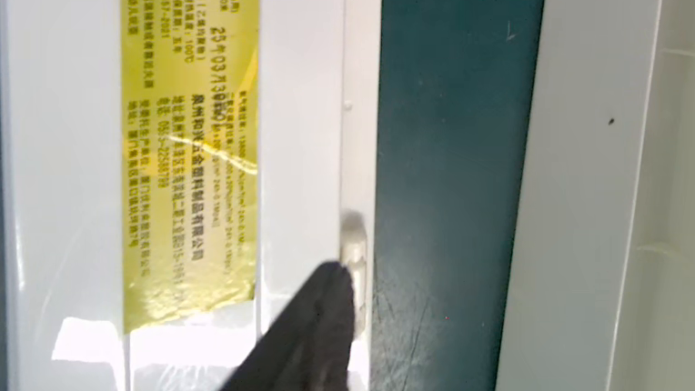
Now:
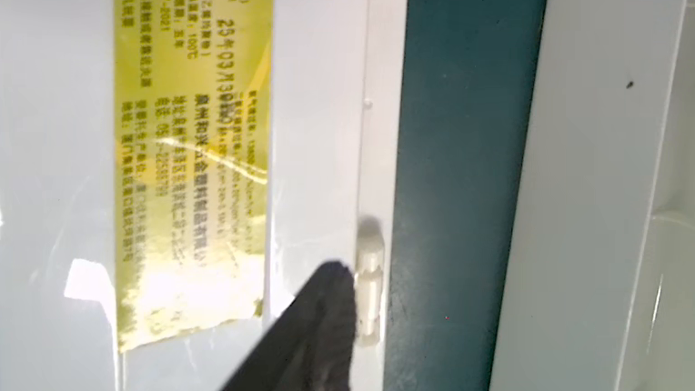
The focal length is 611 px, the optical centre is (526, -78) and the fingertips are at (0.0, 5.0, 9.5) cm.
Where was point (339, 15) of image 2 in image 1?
[319, 25]
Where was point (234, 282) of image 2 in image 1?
[229, 267]
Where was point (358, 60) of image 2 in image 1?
[337, 65]
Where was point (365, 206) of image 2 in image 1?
[348, 202]
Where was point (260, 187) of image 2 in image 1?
[250, 179]
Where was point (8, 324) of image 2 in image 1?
[27, 309]
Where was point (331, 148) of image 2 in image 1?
[314, 147]
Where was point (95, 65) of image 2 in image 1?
[103, 68]
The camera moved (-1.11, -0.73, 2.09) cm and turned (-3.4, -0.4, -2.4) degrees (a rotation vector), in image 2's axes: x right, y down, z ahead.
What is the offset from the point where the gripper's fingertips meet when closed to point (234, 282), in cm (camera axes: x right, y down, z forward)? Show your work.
Match in image 1: (229, 267)
Lens distortion: small
With the camera's turn undone = (229, 267) rotated by (3.4, 0.4, 2.4) degrees = (230, 208)
Shift in y = 208 - 282 = -74 px
Pixels from centre = 208 - (-78) = 286 px
Depth = (focal length * move down - pixels from centre * move ahead) / shift = (611 * (-0.73) - 286 * 2.09) / (-74) = (-446.03 - 597.74) / (-74) = -1043.77 / (-74) = 14.1 cm
Right of the camera ≈ -6.7 cm
Down from the camera ≈ 7.7 cm
Offset = (right, down, depth) - fingertips = (-6.7, 7.7, 14.1) - (0.0, 5.0, 9.5) = (-6.7, 2.7, 4.6) cm
Would closing now pinch that exact spot? no
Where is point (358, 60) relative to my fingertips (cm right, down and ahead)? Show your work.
Match in image 1: (337, 65)
Lens distortion: small
With the camera's turn undone = (337, 65) rotated by (3.4, 0.4, 2.4) degrees = (339, 19)
Shift in y = 19 - 60 = -41 px
Pixels from centre = 19 - (-78) = 97 px
Depth = (focal length * move down - pixels from centre * move ahead) / shift = (611 * (-0.73) - 97 * 2.09) / (-41) = (-446.03 - 202.73) / (-41) = -648.76 / (-41) = 15.8 cm
Right of the camera ≈ -4.3 cm
Down from the camera ≈ 3.3 cm
Offset = (right, down, depth) - fingertips = (-4.3, 3.3, 15.8) - (0.0, 5.0, 9.5) = (-4.3, -1.7, 6.3) cm
Would closing now pinch that exact spot? no
